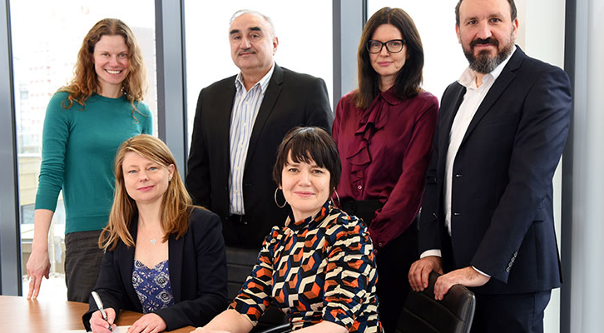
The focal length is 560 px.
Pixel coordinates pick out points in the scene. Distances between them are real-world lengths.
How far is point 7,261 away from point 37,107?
4.11ft

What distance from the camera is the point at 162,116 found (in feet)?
12.5

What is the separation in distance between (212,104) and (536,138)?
1.58 m

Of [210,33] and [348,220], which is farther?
[210,33]

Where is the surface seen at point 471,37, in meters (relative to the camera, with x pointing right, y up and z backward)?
(0.59, 0.45, -1.94)

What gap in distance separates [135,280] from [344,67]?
1.64 meters

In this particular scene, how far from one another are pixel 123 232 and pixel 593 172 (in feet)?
5.83

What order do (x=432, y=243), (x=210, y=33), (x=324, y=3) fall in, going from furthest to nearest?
(x=210, y=33)
(x=324, y=3)
(x=432, y=243)

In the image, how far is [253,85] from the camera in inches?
106

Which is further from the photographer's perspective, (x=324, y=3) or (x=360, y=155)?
(x=324, y=3)

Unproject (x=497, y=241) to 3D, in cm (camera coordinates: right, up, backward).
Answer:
(60, -23, -171)

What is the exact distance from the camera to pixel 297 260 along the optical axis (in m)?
1.70

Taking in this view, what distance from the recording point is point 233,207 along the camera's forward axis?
105 inches

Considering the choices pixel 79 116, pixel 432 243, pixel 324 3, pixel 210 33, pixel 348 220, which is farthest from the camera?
pixel 210 33

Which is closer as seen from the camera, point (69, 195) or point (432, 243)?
point (432, 243)

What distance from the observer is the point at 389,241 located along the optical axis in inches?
85.7

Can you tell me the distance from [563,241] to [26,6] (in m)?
4.29

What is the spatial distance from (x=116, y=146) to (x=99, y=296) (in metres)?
0.96

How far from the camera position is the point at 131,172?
217 cm

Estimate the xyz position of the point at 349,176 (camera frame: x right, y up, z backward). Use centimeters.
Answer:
(19, -4, -229)

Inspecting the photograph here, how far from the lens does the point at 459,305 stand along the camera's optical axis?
1.52 m

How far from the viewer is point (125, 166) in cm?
218

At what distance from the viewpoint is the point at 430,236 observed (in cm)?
203
